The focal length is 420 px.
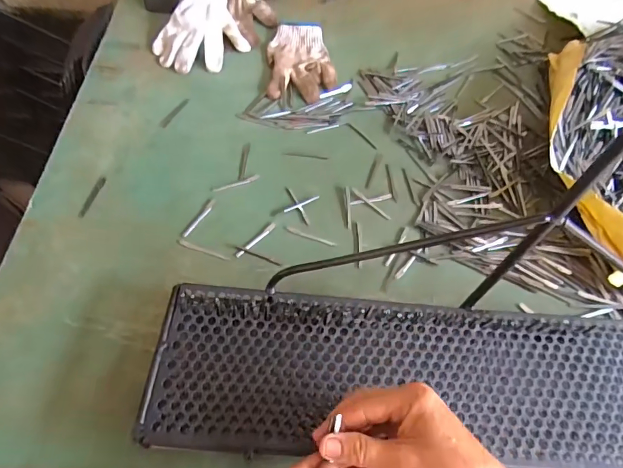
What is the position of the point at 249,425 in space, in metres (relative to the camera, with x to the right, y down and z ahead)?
(-0.053, 0.163, 0.357)

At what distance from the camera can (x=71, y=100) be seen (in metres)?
0.65

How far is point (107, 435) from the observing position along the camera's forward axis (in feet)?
1.35

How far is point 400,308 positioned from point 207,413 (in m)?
0.21

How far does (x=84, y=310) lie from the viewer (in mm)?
462

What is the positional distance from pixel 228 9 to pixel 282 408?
2.251 feet

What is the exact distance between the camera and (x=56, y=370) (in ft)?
1.41

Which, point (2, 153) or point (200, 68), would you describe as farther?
point (2, 153)

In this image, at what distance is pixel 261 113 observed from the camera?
65.1cm

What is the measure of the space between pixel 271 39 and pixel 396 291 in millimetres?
514

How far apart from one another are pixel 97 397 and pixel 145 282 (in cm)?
12.8

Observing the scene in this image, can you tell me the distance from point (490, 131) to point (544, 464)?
47.5 centimetres

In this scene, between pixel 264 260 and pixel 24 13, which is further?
pixel 24 13

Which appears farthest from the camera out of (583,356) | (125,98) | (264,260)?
(125,98)

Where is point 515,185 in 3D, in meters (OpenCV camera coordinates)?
(0.296, -0.071, 0.607)

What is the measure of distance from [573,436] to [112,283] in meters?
0.49

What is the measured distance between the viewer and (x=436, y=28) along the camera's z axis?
803mm

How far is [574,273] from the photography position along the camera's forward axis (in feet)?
1.77

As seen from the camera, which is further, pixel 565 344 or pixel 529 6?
pixel 529 6

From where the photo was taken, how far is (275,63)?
0.71 meters

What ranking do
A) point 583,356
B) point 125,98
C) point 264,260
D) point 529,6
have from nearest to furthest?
point 583,356 → point 264,260 → point 125,98 → point 529,6

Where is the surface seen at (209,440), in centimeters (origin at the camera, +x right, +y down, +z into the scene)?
(-8.6, 17.4, 35.2)

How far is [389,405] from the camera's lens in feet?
1.00
